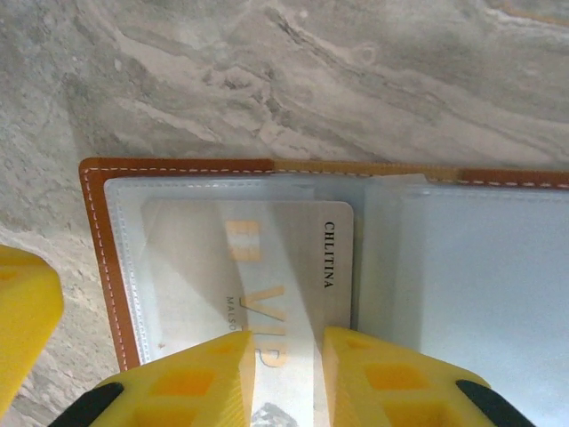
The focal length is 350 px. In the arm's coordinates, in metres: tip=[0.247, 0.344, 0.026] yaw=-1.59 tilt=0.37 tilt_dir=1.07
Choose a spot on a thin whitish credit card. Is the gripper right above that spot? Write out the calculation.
Thin whitish credit card: at (263, 267)
Spot straight below the gripper: (291, 341)
Error right in the picture ≈ -0.006 m
Error up in the picture ≈ 0.022 m
Picture right, in the arm's axes = (cos(yaw), sin(yaw)) = (cos(-1.59), sin(-1.59)) = (-0.019, -1.000)
Picture up, in the arm's axes = (-sin(yaw), cos(yaw)) = (1.000, -0.019)
Move = error right × picture right + error up × picture up = -0.006 × (-0.019, -1.000) + 0.022 × (1.000, -0.019) = (0.022, 0.006) m
Goal = tip + move = (0.247, 0.344) + (0.022, 0.006) = (0.269, 0.350) m
Length of the move = √(0.022² + 0.006²) = 0.023 m
Lined up (within 0.02 m)? 0.023 ≥ 0.02, so no
